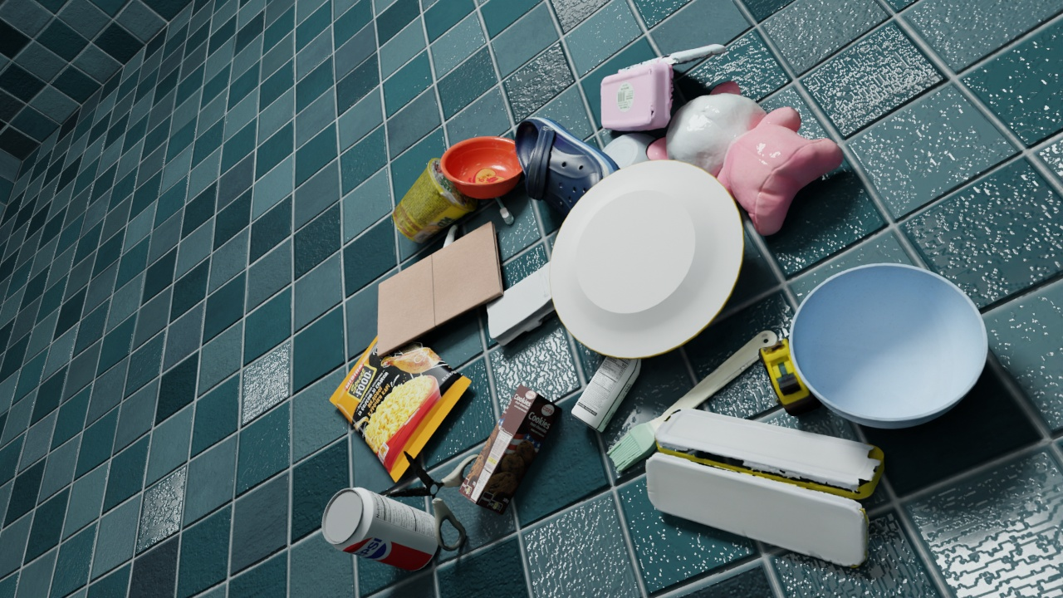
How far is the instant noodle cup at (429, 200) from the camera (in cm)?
116.4
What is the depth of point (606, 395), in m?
0.83
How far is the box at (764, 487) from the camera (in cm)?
71.1
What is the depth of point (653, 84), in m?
0.92
